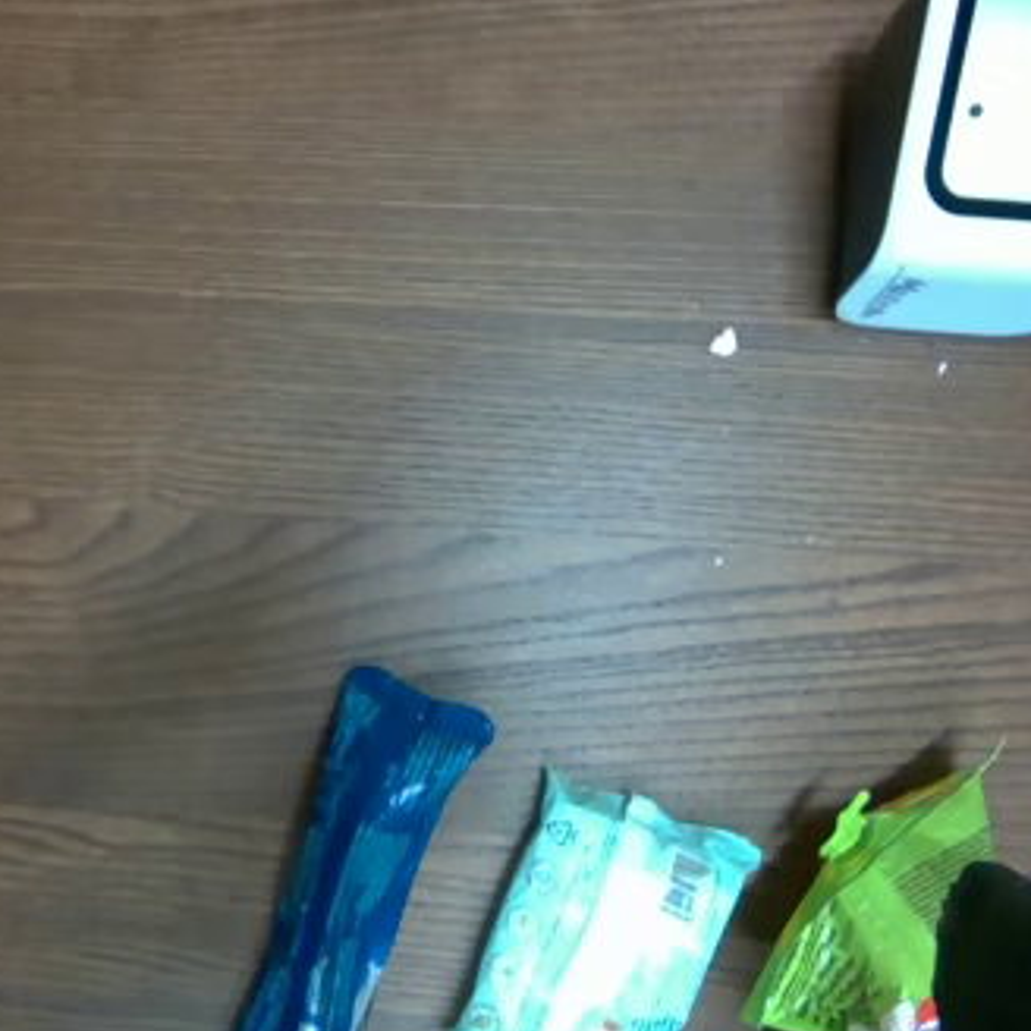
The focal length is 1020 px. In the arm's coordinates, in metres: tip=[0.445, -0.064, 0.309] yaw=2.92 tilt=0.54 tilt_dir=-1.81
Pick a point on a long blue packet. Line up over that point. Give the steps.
Long blue packet: pixel (413, 740)
Spot straight below the gripper: (371, 717)
Offset right in the picture ≈ 0.016 m
Offset up in the picture ≈ -0.008 m
Picture right, in the arm's axes = (cos(yaw), sin(yaw)) = (cos(2.92), sin(2.92)) = (-0.976, 0.220)
Picture up, in the arm's axes = (-sin(yaw), cos(yaw)) = (-0.220, -0.976)
Move = offset right × picture right + offset up × picture up = 0.016 × (-0.976, 0.220) + (-0.008) × (-0.220, -0.976) = (-0.014, 0.011) m
Goal = tip + move = (0.445, -0.064) + (-0.014, 0.011) = (0.431, -0.053) m
Distance to move = √((-0.014)² + 0.011²) = 0.018 m
Lined up before moving (within 0.02 m)? 0.018 < 0.02, so yes
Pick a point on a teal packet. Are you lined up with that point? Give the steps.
Teal packet: pixel (627, 884)
Spot straight below the gripper: (371, 717)
Offset right in the picture ≈ 0.095 m
Offset up in the picture ≈ -0.059 m
Picture right, in the arm's axes = (cos(yaw), sin(yaw)) = (cos(2.92), sin(2.92)) = (-0.976, 0.220)
Picture up, in the arm's axes = (-sin(yaw), cos(yaw)) = (-0.220, -0.976)
Move = offset right × picture right + offset up × picture up = 0.095 × (-0.976, 0.220) + (-0.059) × (-0.220, -0.976) = (-0.080, 0.078) m
Goal = tip + move = (0.445, -0.064) + (-0.080, 0.078) = (0.365, 0.014) m
Distance to move = √((-0.080)² + 0.078²) = 0.112 m
Lined up (within 0.02 m)? 0.112 ≥ 0.02, so no
